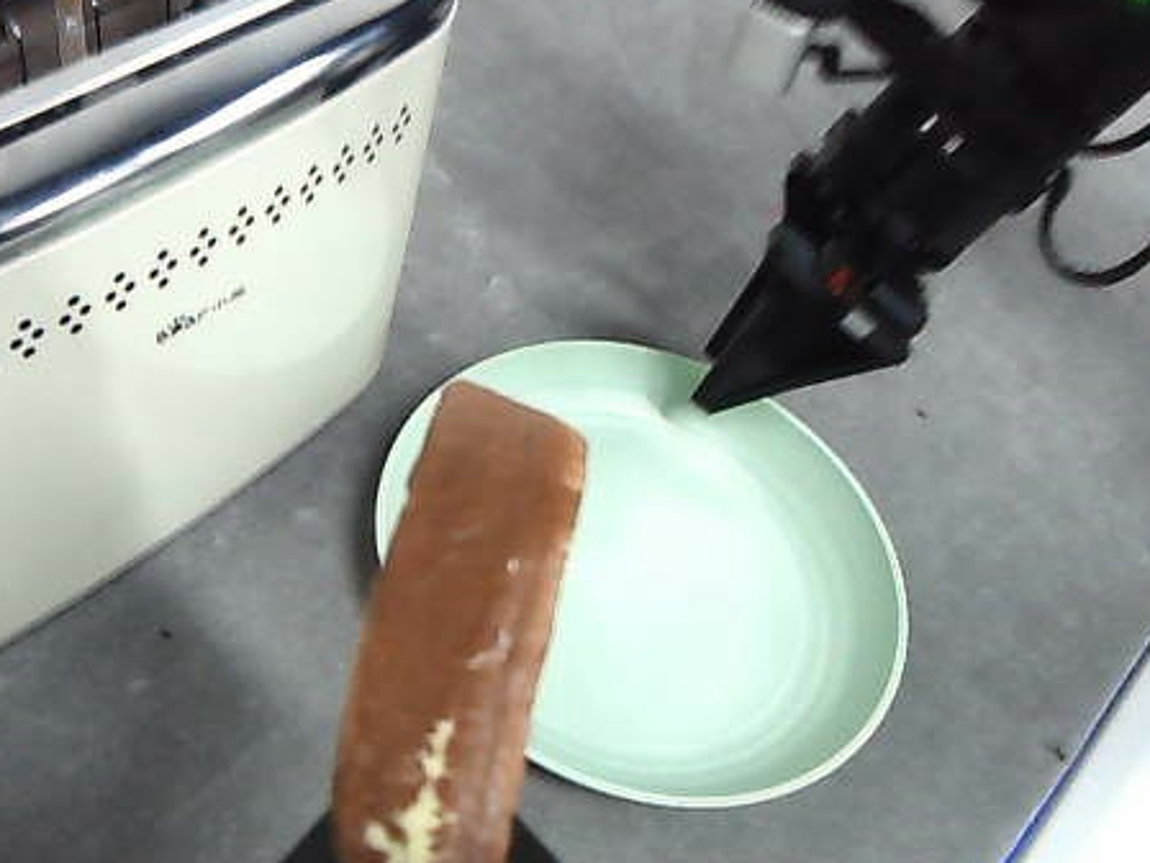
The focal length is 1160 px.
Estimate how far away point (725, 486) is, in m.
0.484
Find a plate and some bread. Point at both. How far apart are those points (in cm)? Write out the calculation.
Plate: at (727, 648), depth ≈ 44.0 cm
Bread: at (460, 610), depth ≈ 9.6 cm
Gap across the image ≈ 11.8 cm
Depth gap = 44.0 - 9.6 = 34.4 cm
Distance = √(gap across the image² + depth gap²) = √(11.8² + 34.4²) = 36.4 cm
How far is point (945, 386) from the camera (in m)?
0.548
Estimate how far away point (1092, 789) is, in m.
0.436
